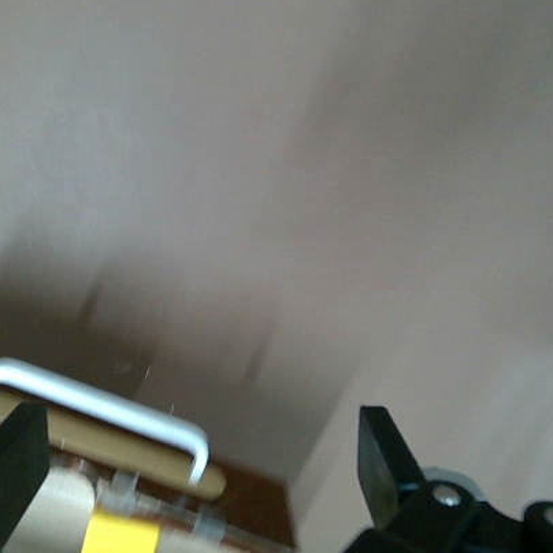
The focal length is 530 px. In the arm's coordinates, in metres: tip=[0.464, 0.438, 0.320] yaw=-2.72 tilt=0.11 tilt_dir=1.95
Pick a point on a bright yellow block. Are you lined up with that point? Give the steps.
Bright yellow block: pixel (112, 533)
Going straight down, the gripper lands at: (228, 213)
Offset right in the image ≈ -0.080 m
Offset up in the image ≈ -0.186 m
Image right, in the arm's axes = (cos(yaw), sin(yaw)) = (cos(-2.72), sin(-2.72)) = (-0.912, -0.409)
Image up, in the arm's axes = (-sin(yaw), cos(yaw)) = (0.409, -0.912)
Move = offset right × image right + offset up × image up = -0.080 × (-0.912, -0.409) + (-0.186) × (0.409, -0.912) = (-0.003, 0.202) m
New position = tip + move = (0.464, 0.438) + (-0.003, 0.202) = (0.461, 0.640) m
Length of the move = √((-0.003)² + 0.202²) = 0.202 m
Lined up (within 0.02 m)? 0.202 ≥ 0.02, so no
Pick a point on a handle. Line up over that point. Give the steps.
Handle: pixel (104, 405)
Going straight down, the gripper lands at: (228, 213)
Offset right in the image ≈ -0.085 m
Offset up in the image ≈ -0.103 m
Image right, in the arm's axes = (cos(yaw), sin(yaw)) = (cos(-2.72), sin(-2.72)) = (-0.912, -0.409)
Image up, in the arm's axes = (-sin(yaw), cos(yaw)) = (0.409, -0.912)
Move = offset right × image right + offset up × image up = -0.085 × (-0.912, -0.409) + (-0.103) × (0.409, -0.912) = (0.035, 0.129) m
New position = tip + move = (0.464, 0.438) + (0.035, 0.129) = (0.499, 0.567) m
Length of the move = √(0.035² + 0.129²) = 0.134 m
Lined up to begin with (within 0.02 m)? 0.134 ≥ 0.02, so no
